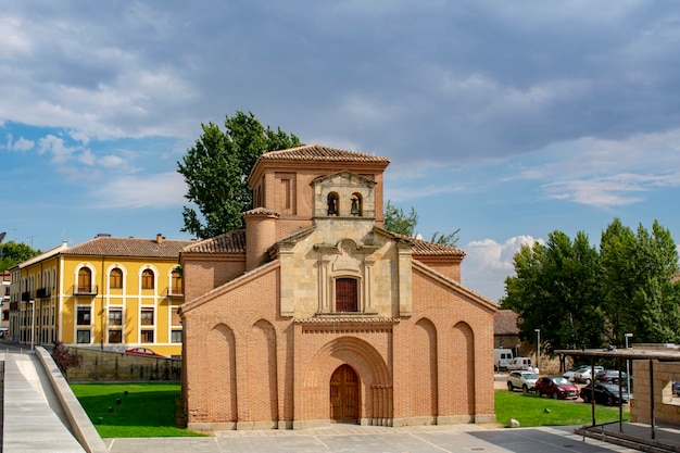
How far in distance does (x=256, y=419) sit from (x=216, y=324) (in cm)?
440

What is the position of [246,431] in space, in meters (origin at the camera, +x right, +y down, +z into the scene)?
(-3.91, 8.54, 29.88)

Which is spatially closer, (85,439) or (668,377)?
(85,439)

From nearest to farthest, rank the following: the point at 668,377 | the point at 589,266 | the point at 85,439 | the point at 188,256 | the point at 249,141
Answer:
the point at 85,439 < the point at 668,377 < the point at 188,256 < the point at 249,141 < the point at 589,266

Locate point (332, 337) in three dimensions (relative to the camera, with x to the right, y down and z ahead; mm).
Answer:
(-311, 4879, 31609)

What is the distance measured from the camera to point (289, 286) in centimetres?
3133

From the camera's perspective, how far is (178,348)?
207ft

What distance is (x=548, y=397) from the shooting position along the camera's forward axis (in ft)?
149

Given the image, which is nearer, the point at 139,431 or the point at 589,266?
the point at 139,431

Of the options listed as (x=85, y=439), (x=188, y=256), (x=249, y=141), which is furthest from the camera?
(x=249, y=141)

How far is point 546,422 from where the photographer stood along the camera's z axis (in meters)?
32.9

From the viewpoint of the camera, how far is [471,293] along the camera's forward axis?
33.3 meters

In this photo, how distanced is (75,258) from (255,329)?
118ft

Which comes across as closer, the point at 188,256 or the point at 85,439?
the point at 85,439

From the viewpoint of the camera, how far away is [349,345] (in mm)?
32000

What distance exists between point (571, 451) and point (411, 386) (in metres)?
8.05

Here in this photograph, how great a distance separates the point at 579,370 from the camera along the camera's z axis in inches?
2213

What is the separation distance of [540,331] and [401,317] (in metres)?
35.1

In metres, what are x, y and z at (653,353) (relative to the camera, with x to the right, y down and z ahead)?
(11.01, 4.47, 25.22)

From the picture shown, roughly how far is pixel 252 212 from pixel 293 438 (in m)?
10.9

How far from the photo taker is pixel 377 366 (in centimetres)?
3206

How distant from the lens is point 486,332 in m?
33.2

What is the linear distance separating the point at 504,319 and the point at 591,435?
172 ft
